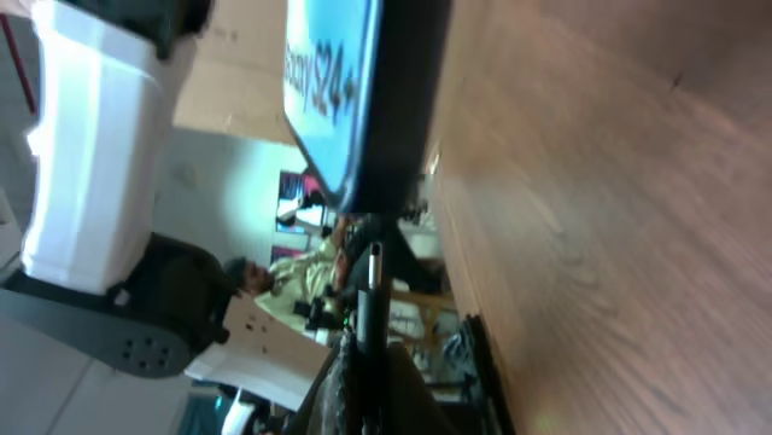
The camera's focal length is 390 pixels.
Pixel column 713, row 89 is 0.00 m above the tabletop.
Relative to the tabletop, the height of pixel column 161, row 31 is 0.33 m.
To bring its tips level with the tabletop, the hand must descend 0.23 m.
